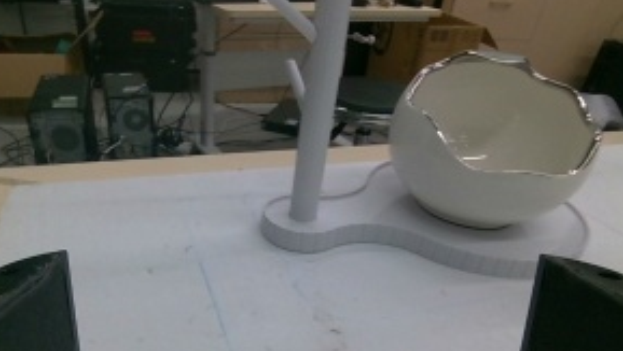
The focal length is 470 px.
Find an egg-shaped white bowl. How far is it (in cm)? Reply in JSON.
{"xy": [494, 134], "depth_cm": 37.4}
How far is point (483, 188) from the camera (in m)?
0.294
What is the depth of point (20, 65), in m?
2.100
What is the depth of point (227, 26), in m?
2.279
